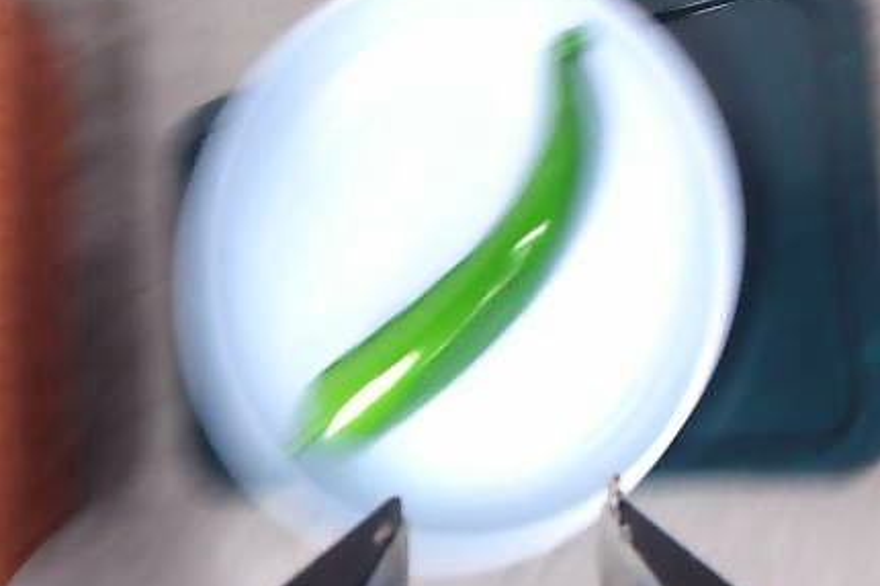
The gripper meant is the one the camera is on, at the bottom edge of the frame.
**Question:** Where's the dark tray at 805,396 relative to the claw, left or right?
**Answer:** right

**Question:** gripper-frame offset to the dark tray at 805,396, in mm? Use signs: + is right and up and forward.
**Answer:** [89, -43, 148]

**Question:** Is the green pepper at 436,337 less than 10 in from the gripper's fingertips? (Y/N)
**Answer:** Y

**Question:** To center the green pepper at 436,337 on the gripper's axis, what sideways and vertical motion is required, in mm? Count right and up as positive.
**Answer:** [-23, -33]

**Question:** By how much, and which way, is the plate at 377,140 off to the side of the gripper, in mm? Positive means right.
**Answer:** -47

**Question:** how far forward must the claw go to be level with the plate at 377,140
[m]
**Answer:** 0.238

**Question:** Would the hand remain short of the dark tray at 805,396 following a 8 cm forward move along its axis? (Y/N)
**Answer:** Y

